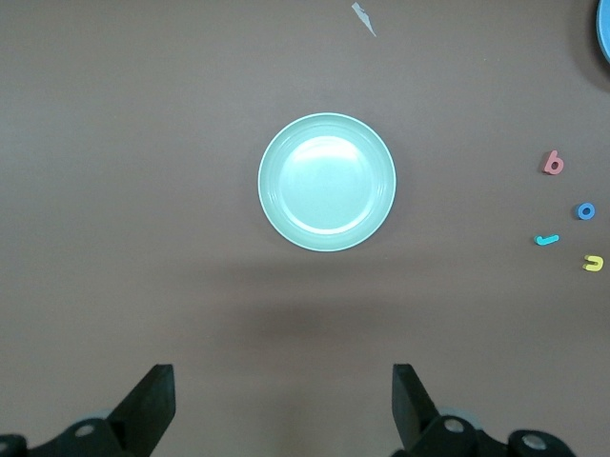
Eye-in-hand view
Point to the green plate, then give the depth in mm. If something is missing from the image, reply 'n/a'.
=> (327, 182), 550 millimeters
